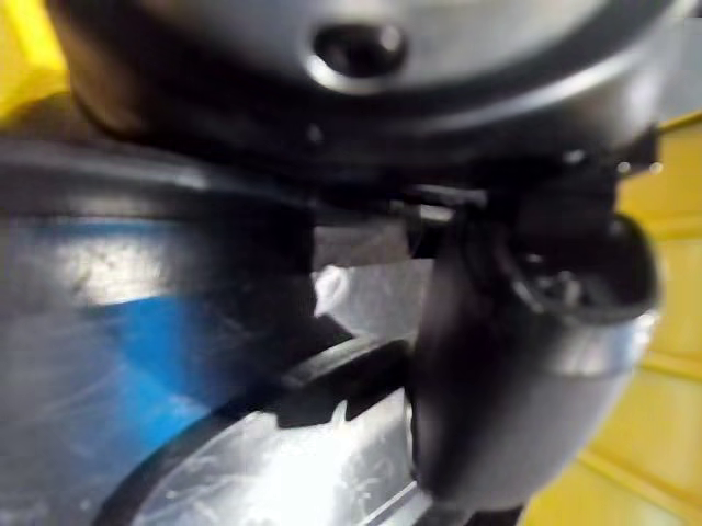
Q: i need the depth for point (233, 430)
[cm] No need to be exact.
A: 8 cm.
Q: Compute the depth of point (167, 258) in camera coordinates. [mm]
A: 61 mm.
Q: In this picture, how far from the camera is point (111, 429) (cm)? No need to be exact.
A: 7 cm.
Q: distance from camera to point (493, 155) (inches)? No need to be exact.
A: 2 in.
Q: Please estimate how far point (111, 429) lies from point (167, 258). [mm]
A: 39 mm.
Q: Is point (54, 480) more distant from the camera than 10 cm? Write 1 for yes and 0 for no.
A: 0
